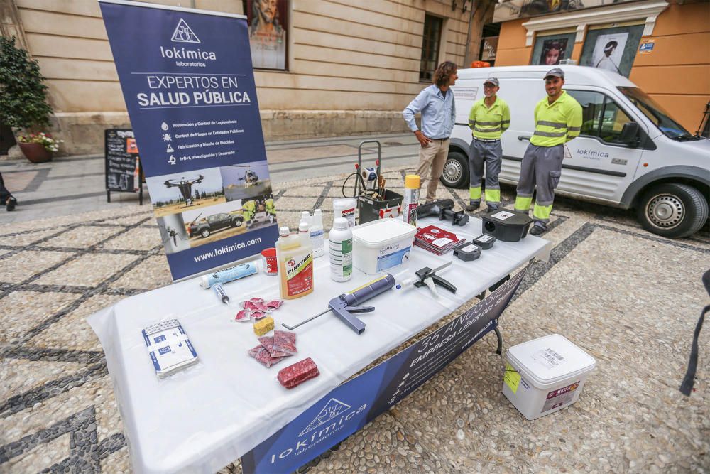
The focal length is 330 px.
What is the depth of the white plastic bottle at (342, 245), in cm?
163.2
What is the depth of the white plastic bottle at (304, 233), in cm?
155.2
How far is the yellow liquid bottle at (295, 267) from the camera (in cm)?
149.8
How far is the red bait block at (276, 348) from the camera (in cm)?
123.2
